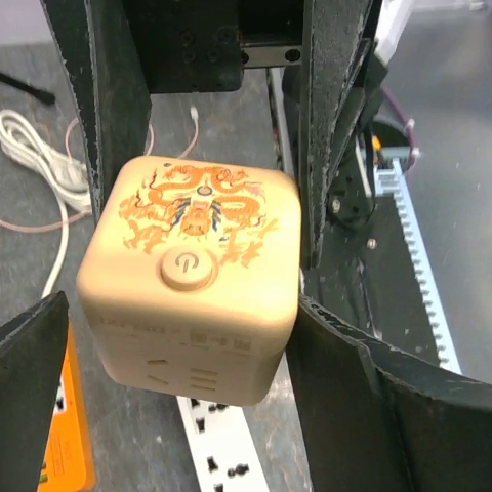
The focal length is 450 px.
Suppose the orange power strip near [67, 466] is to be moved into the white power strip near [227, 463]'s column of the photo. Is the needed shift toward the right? yes
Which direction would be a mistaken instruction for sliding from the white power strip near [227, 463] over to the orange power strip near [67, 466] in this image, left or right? right
